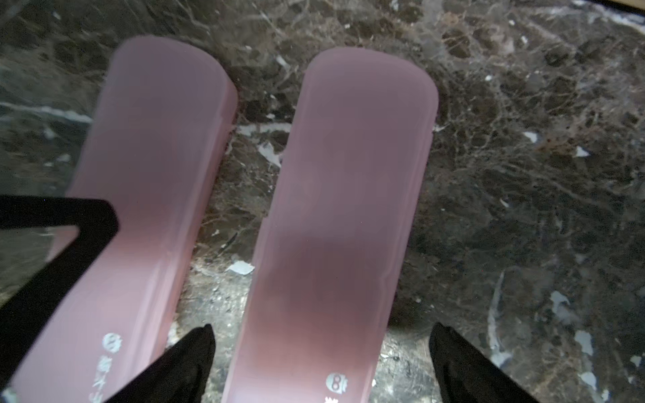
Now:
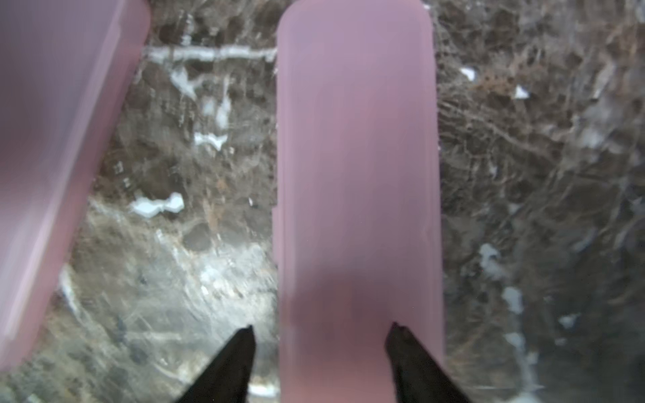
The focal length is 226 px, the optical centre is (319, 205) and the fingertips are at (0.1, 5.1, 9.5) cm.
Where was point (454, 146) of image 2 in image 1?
[521, 203]
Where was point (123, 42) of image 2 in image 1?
[221, 128]
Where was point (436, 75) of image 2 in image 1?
[500, 138]
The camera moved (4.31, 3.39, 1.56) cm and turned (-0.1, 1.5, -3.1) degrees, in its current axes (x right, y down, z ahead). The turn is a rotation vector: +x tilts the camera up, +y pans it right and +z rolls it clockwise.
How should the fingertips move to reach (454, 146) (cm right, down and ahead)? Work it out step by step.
Same point in image 1: (521, 203)
Lens distortion: small
Corrected for the turn = (521, 203) rotated by (0.1, -1.5, 3.1) degrees = (510, 213)
Disparity in y = 213 − 146 = 67 px
Pixels from centre = 213 − 205 = 8 px
Depth = (focal length × move down − pixels from centre × move ahead) ÷ disparity = (226 × 3.39 − 8 × 1.56) ÷ 67 = (766.14 − 12.48) ÷ 67 = 753.66 ÷ 67 = 11.2 cm
Right of the camera ≈ 6.7 cm
Down from the camera ≈ -2.8 cm
From the fingertips = (right, down, depth) − fingertips = (6.7, -2.8, 11.2) − (0.1, 5.1, 9.5) = (6.6, -7.9, 1.7) cm
Would closing now pinch that exact spot? no
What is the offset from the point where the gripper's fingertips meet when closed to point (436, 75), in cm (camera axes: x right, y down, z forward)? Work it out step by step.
Same point in image 1: (500, 138)
Lens distortion: small
Corrected for the turn = (500, 138) rotated by (0.1, -1.5, 3.1) degrees = (494, 148)
Disparity in y = 148 − 75 = 73 px
Pixels from centre = 148 − 205 = -57 px
Depth = (focal length × move down − pixels from centre × move ahead) ÷ disparity = (226 × 3.39 − (-57) × 1.56) ÷ 73 = (766.14 − (-88.92)) ÷ 73 = 855.06 ÷ 73 = 11.7 cm
Right of the camera ≈ 6.1 cm
Down from the camera ≈ -6.3 cm
From the fingertips = (right, down, depth) − fingertips = (6.1, -6.3, 11.7) − (0.1, 5.1, 9.5) = (6.0, -11.4, 2.2) cm
Would closing now pinch that exact spot? no
